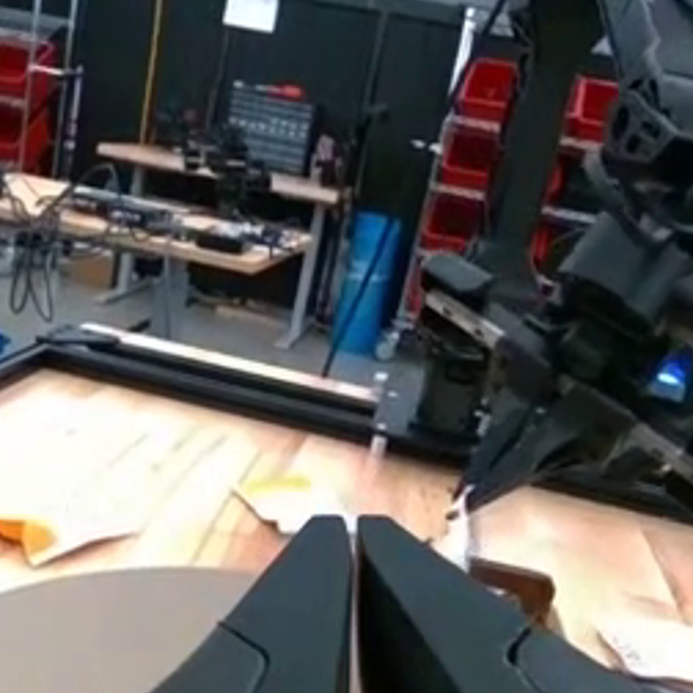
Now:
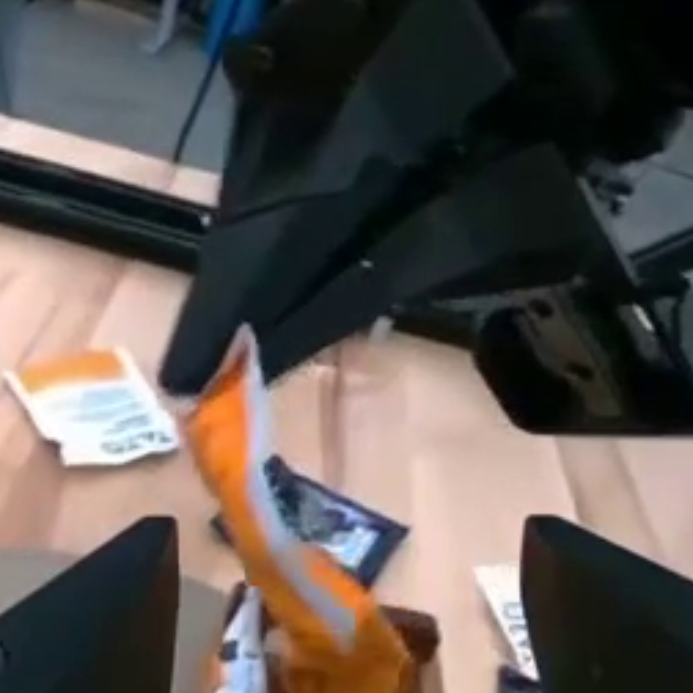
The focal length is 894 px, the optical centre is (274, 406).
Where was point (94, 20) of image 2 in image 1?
[233, 323]
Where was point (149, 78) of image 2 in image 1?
[283, 366]
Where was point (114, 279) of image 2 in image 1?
[298, 441]
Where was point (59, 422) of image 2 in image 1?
[274, 511]
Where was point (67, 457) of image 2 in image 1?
[282, 529]
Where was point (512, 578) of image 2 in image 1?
[620, 627]
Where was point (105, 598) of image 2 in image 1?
on the gripper
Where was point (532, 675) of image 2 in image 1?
[637, 675]
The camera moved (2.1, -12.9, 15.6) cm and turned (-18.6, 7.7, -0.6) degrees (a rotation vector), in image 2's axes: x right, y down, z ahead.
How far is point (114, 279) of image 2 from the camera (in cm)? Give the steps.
Match in image 1: (298, 441)
Lens distortion: small
Without the rotation = (298, 441) rotated by (18.6, -7.7, 0.6) degrees = (176, 142)
Disparity in y = 142 - 279 = -137 px
Pixels from centre = 142 - 406 = -264 px
Depth = (focal length × move down - pixels from centre × move ahead) / disparity = (894 × (-12.9) - (-264) × 15.6) / (-137) = (-11532.6 - (-4118.4)) / (-137) = -7414.2 / (-137) = 54.1 cm
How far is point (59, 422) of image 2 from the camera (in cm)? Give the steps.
Match in image 1: (274, 511)
Lens distortion: small
Without the rotation = (274, 511) rotated by (18.6, -7.7, 0.6) degrees = (152, 216)
Disparity in y = 216 - 422 = -206 px
Pixels from centre = 216 - 406 = -190 px
Depth = (focal length × move down - pixels from centre × move ahead) / disparity = (894 × (-12.9) - (-190) × 15.6) / (-206) = (-11532.6 - (-2964)) / (-206) = -8568.6 / (-206) = 41.6 cm
